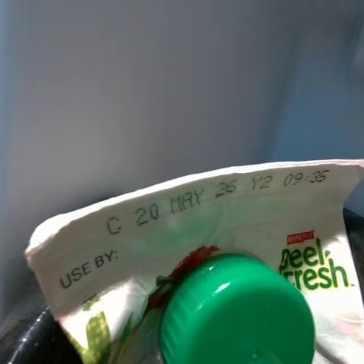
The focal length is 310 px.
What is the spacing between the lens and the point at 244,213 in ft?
0.225

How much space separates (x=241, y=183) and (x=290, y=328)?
32 millimetres

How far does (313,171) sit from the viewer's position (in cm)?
6.8

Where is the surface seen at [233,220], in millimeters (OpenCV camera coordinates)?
(12, 9, 68)

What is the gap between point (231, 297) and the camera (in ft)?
0.193

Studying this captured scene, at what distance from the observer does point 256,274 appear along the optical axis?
2.43 inches

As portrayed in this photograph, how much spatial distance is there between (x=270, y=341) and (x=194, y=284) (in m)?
0.019

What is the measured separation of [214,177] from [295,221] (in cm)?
2.7

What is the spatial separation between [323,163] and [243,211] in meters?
0.021

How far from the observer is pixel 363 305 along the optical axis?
70 mm

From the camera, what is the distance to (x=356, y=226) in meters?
0.074

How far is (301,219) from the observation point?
0.074m

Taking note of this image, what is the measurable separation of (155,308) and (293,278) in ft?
0.114

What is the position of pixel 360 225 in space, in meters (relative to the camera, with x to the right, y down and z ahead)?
(0.044, 0.011, 0.074)

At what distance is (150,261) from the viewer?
2.50 inches

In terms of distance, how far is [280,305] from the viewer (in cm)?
6.2

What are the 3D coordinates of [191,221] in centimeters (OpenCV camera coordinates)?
(0.2, 0.8, 6.3)
